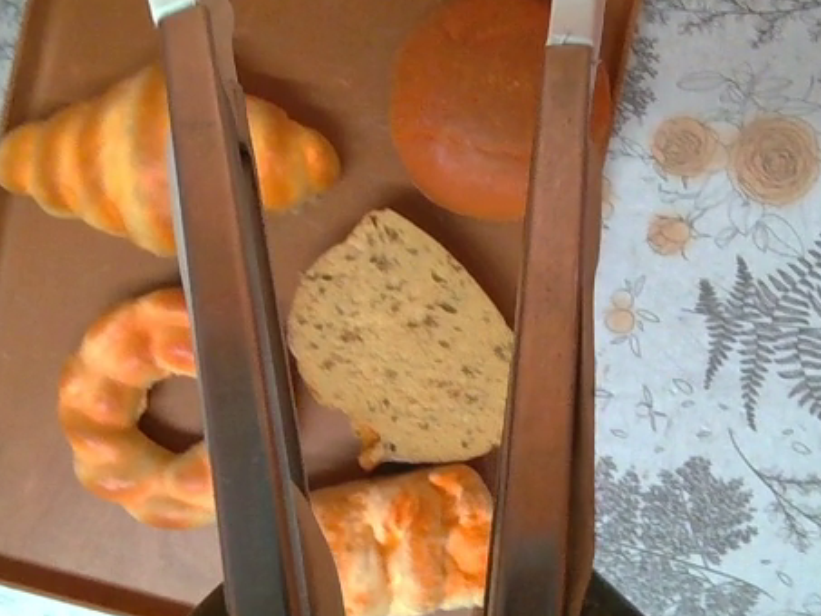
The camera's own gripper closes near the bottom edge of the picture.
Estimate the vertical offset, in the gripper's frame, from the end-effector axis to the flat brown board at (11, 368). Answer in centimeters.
Move 8.3 cm down.
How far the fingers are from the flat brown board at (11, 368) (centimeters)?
I estimate 30.0 cm.
